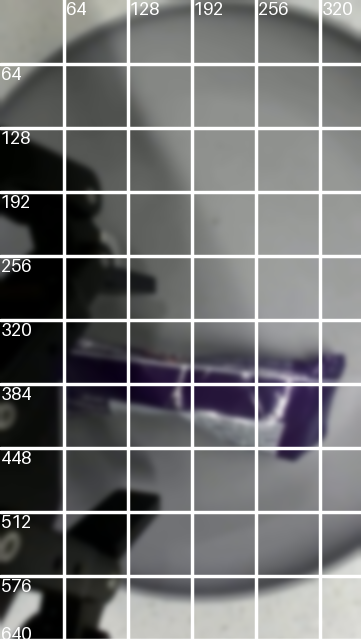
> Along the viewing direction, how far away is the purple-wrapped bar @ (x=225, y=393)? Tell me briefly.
Looks like 14 cm.
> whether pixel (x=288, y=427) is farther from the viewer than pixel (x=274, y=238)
No
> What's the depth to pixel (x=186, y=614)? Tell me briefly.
Roughly 17 cm from the viewpoint.
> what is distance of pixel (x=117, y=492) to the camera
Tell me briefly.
It's about 16 cm away.
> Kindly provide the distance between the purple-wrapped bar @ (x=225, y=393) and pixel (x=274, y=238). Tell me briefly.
Approximately 7 cm.
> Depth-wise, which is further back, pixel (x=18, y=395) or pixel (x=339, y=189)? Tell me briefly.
Farther: pixel (x=339, y=189)
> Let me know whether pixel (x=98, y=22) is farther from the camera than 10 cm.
Yes
